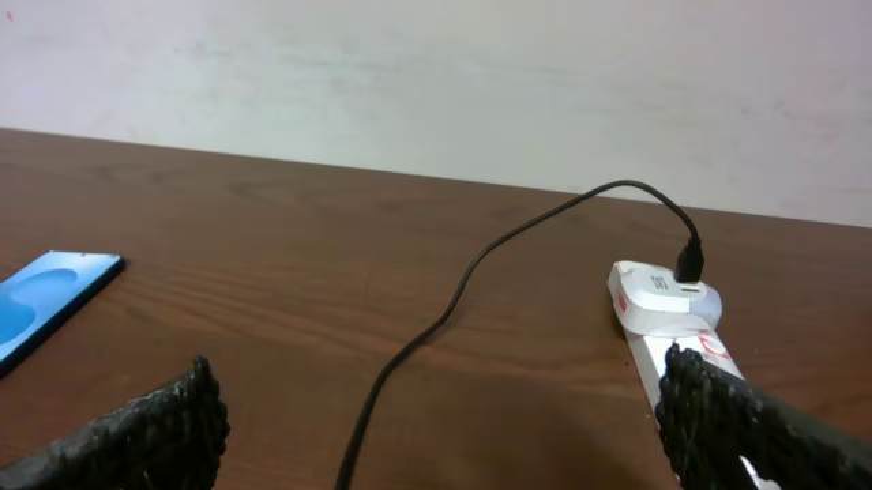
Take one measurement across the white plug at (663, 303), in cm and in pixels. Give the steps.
Physical size ≈ 5.1 cm
Edges: (657, 335), (670, 269)
Size in the image = √((670 - 657)² + (335 - 269)²) = 67 px
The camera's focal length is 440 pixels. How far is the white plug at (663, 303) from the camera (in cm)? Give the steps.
Distance = focal length × physical size / size in the image = 440 × 5.1 / 67 = 33.5 cm
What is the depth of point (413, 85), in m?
0.568
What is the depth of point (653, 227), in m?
0.522
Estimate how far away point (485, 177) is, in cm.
61.5
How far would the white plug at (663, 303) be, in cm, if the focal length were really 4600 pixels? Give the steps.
Distance = focal length × physical size / size in the image = 4600 × 5.1 / 67 = 350.1 cm
